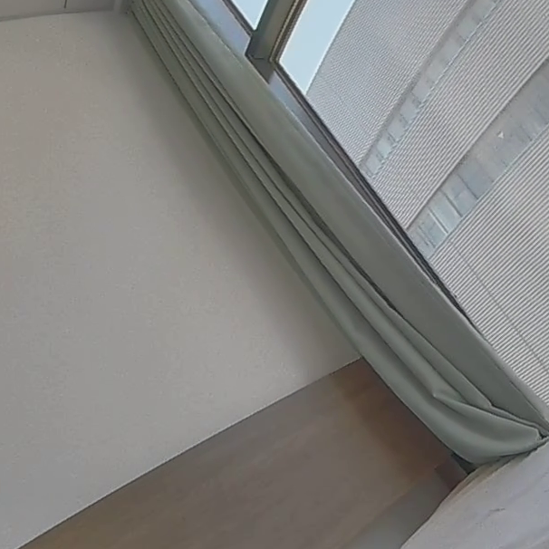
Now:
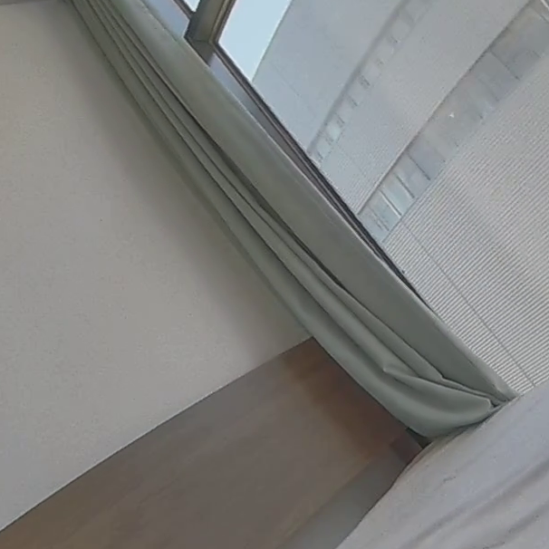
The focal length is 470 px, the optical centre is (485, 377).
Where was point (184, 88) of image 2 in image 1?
[242, 102]
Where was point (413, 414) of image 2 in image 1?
[460, 440]
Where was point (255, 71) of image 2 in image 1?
[310, 87]
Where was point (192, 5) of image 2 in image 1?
[253, 23]
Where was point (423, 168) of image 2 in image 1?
[471, 187]
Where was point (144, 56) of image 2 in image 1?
[204, 70]
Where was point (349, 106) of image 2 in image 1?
[400, 124]
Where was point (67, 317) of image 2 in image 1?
[122, 326]
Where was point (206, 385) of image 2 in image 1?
[256, 400]
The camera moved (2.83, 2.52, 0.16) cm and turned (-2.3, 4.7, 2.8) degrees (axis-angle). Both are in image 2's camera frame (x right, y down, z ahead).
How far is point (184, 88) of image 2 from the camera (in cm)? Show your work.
Same point in image 1: (242, 102)
Lens distortion: too large to triangulate
Depth by eye ≈ 111.0 cm
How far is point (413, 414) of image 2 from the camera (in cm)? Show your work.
Same point in image 1: (460, 440)
Lens distortion: small
Corrected for the turn = (460, 440) rotated by (2.3, -4.7, -2.8) degrees = (424, 423)
Disparity in x = 424 - 413 = 11 px
Pixels from centre = 424 - 485 = -61 px
Depth = (focal length · move right - pixels from centre · move ahead) / disparity = (470 · 2.83 - (-61) · 0.16) / 11 = (1330.1 - (-9.76)) / 11 = 1339.86 / 11 = 121.8 cm
